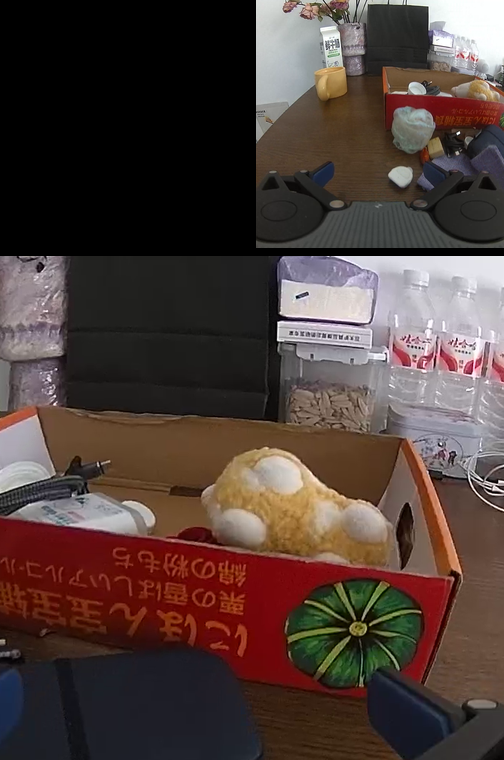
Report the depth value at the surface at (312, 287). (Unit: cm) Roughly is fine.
52 cm
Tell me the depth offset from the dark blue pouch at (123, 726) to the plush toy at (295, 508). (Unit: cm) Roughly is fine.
9 cm
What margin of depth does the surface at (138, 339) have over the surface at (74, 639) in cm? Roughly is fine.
35 cm
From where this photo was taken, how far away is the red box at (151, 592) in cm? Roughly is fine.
23 cm
